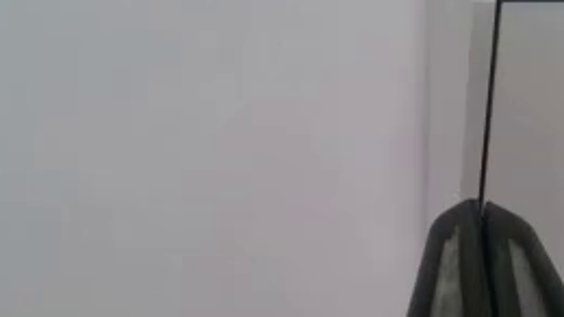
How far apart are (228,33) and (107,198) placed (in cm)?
23.7

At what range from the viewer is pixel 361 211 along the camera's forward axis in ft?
2.484

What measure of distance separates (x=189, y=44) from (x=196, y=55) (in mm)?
11

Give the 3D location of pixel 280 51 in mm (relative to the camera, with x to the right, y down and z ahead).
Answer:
(1, -95, 662)

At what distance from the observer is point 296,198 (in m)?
0.757

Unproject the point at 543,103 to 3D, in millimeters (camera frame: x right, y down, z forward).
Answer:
(122, -27, 321)

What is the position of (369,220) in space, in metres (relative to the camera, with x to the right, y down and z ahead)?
(0.094, 0.067, 0.764)

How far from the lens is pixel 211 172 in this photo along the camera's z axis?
74.7 cm

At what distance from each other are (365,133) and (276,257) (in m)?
0.195

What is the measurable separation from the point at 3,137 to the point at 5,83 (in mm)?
62

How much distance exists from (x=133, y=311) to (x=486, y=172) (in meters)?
0.632

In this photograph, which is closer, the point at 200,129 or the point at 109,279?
the point at 200,129

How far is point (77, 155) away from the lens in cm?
75.2

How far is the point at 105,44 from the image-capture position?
680 millimetres

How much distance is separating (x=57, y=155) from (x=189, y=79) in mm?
166

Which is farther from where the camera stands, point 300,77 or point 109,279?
point 109,279

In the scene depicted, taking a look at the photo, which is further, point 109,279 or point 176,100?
point 109,279

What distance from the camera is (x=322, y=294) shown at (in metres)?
0.837

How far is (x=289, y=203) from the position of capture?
76.2cm

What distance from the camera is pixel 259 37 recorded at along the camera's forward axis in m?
0.660

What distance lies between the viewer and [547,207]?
35.6cm
